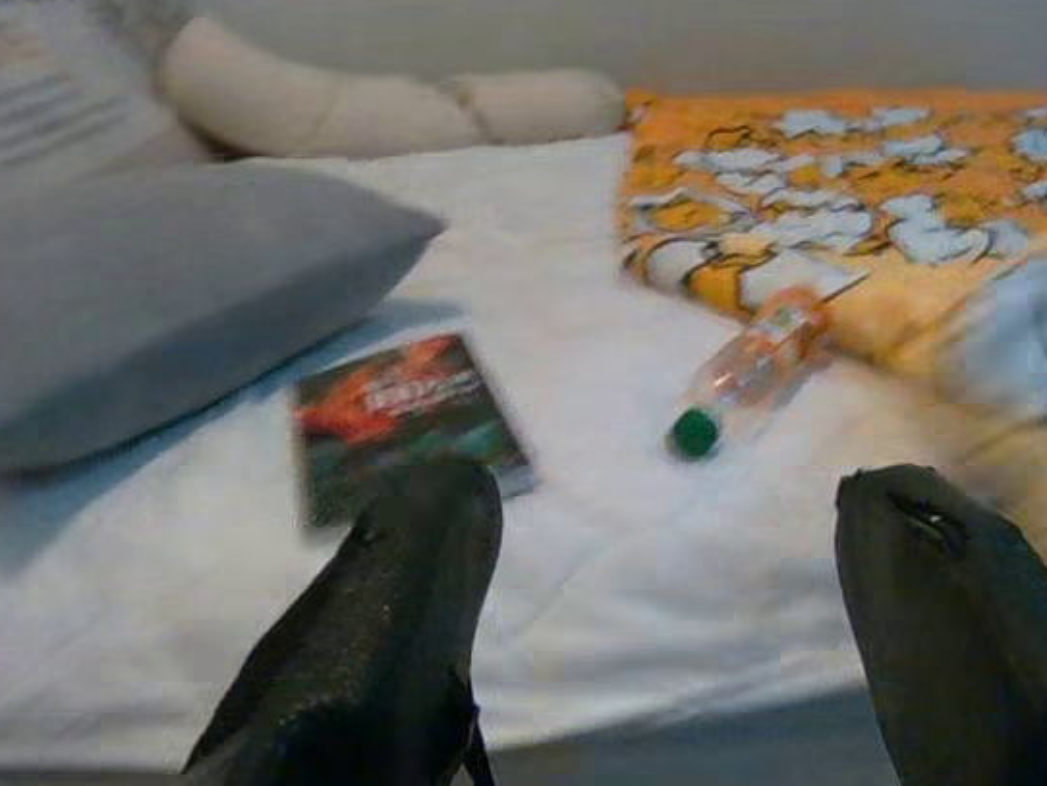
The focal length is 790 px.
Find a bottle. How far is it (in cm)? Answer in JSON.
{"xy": [752, 371], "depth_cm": 54.6}
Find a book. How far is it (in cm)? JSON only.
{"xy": [408, 404], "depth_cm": 55.9}
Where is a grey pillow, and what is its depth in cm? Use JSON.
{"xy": [138, 298], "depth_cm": 50.7}
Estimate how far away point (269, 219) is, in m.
0.590
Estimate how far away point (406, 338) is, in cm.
68.0
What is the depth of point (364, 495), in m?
0.480
